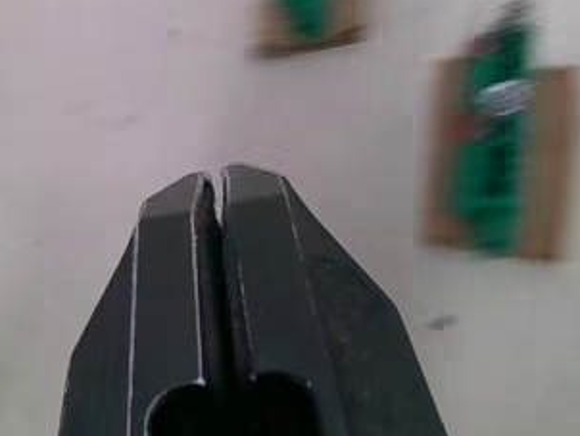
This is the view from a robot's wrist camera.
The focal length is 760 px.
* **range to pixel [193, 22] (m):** 0.18
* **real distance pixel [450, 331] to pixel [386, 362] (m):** 0.08
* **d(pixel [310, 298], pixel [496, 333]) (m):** 0.08
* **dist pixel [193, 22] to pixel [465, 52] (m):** 0.06
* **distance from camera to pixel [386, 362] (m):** 0.07
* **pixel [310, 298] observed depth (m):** 0.07
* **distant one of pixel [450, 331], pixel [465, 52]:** pixel [465, 52]
